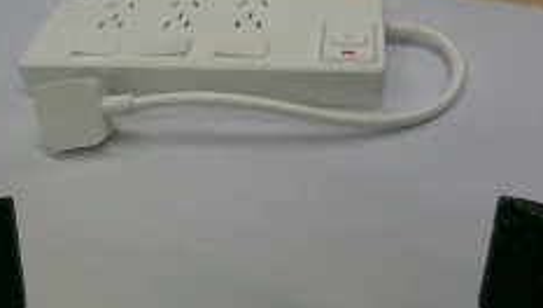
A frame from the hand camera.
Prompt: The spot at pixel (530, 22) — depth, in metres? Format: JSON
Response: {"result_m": 0.333}

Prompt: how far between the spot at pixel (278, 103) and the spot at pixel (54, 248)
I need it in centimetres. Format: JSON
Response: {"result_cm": 12.8}

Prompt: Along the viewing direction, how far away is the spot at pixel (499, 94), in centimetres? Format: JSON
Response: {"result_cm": 28.7}

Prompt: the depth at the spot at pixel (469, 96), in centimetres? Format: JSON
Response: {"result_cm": 28.6}

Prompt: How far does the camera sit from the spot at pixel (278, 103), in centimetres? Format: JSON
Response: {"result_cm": 25.6}

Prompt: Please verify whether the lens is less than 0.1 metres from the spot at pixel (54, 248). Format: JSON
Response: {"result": false}

